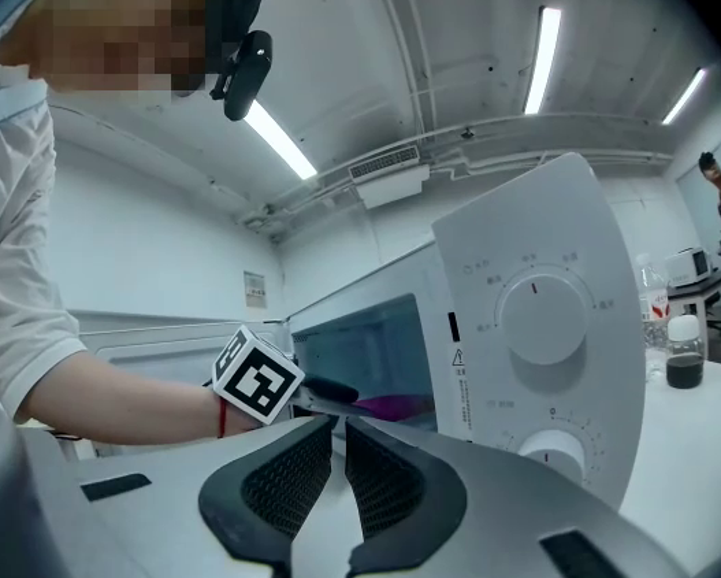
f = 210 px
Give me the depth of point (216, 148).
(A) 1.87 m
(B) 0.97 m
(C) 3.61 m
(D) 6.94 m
A
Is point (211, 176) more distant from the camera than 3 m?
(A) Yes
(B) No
B
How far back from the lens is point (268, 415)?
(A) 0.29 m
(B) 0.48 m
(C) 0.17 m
C
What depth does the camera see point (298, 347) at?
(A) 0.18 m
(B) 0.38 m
B
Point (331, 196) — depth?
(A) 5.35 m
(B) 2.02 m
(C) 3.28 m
C
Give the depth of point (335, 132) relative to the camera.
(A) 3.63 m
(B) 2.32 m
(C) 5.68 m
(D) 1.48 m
B
